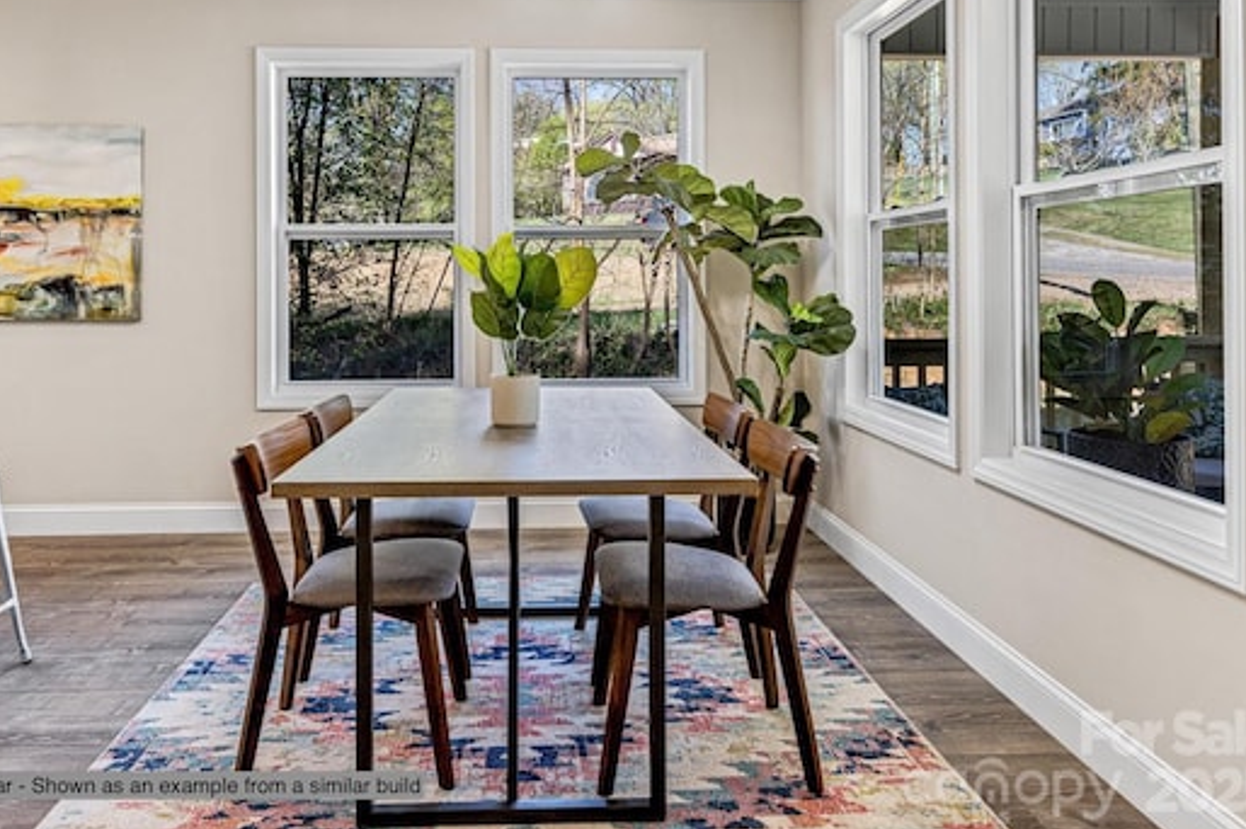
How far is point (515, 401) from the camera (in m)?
2.758
